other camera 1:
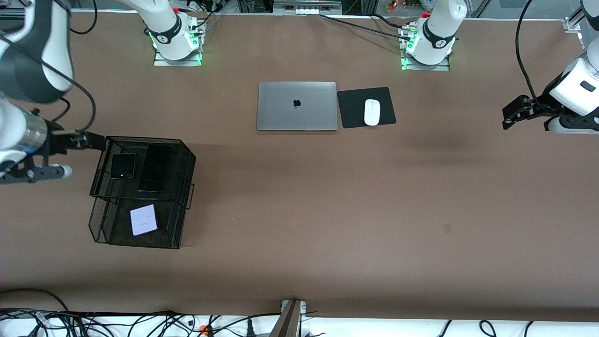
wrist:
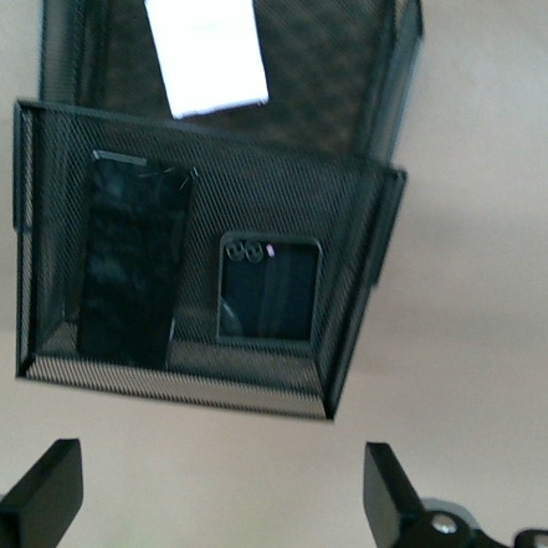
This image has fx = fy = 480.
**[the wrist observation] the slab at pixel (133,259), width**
Approximately 69 mm

